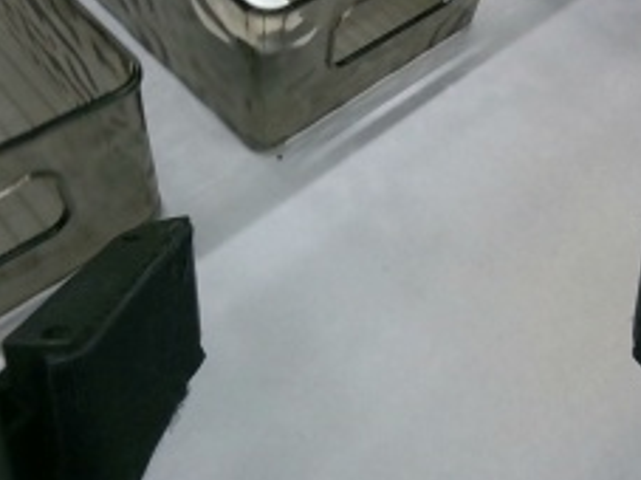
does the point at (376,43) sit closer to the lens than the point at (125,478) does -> no
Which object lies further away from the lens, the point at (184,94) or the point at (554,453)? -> the point at (184,94)
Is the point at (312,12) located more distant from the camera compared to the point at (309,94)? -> no
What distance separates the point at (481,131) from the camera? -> 283 mm
